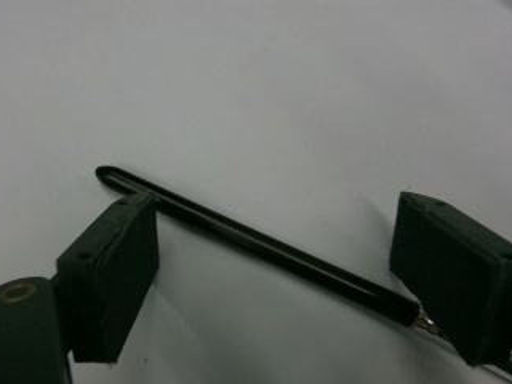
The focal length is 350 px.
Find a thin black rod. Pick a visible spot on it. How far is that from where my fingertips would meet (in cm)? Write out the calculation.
Where the fingertips would meet: at (271, 212), depth: about 11.2 cm
Thin black rod: at (220, 228), depth: about 10.5 cm
Forward = object depth - fingertip depth = 10.5 - 11.2 = -0.7 cm
Right of the fingertips: about -1.6 cm
Down from the fingertips: about 0.4 cm
Total distance = sqrt(forward^2 + right^2 + down^2) = sqrt((-0.7)^2 + (-1.6)^2 + 0.4^2) = 1.8 cm
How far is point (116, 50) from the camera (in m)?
0.133
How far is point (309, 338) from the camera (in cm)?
9.7
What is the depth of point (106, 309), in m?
0.062
